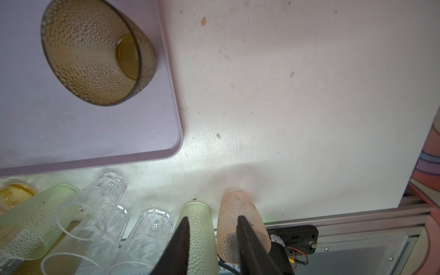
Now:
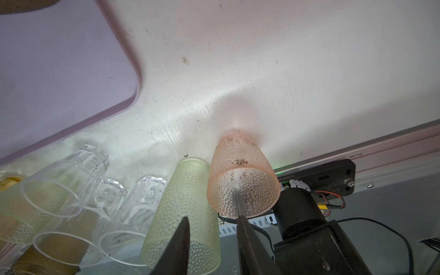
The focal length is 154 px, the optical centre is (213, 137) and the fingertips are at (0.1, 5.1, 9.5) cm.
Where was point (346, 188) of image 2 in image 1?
[310, 248]
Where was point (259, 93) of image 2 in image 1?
[262, 168]
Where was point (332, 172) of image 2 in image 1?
[302, 234]
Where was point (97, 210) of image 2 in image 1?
[106, 235]
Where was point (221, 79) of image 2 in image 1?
[239, 153]
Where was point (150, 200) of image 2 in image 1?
[154, 233]
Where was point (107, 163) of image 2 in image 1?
[124, 192]
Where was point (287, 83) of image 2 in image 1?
[283, 167]
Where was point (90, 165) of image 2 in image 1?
[113, 193]
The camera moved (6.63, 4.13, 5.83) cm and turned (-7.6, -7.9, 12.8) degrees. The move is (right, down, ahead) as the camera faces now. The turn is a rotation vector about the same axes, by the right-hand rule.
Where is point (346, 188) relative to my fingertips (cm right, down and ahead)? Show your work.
In image 1: (310, 248)
Lens distortion: small, but non-square pixels can throw off triangulation
Depth ≈ 24.9 cm
Right of the camera ≈ 21.6 cm
Down from the camera ≈ 7.7 cm
Offset = (right, down, depth) - fingertips = (21.6, 7.7, 24.9) - (0.1, 5.1, 9.5) = (21.5, 2.6, 15.4) cm
Between the fingers? no
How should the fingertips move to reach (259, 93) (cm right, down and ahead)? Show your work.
In image 1: (262, 168)
Lens distortion: small, but non-square pixels can throw off triangulation
Depth ≈ 18.7 cm
Right of the camera ≈ 5.6 cm
Down from the camera ≈ -5.0 cm
Offset = (right, down, depth) - fingertips = (5.6, -5.0, 18.7) - (0.1, 5.1, 9.5) = (5.5, -10.1, 9.2) cm
Between the fingers? no
